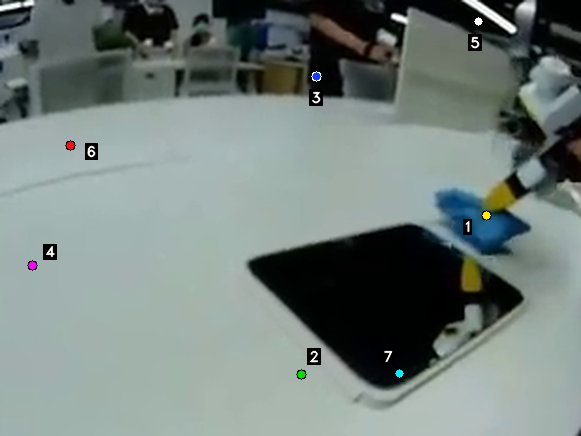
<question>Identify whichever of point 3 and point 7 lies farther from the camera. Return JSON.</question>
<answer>{"estimate": "point 3"}</answer>
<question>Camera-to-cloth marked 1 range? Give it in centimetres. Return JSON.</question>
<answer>{"estimate_cm": 43.8}</answer>
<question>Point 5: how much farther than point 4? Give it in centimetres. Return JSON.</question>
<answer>{"estimate_cm": 522.9}</answer>
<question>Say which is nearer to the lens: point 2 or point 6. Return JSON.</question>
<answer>{"estimate": "point 2"}</answer>
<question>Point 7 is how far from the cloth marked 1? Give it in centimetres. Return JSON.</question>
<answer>{"estimate_cm": 28.2}</answer>
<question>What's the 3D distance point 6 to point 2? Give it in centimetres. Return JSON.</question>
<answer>{"estimate_cm": 62.7}</answer>
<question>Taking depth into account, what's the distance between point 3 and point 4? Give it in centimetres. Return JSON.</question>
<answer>{"estimate_cm": 163.9}</answer>
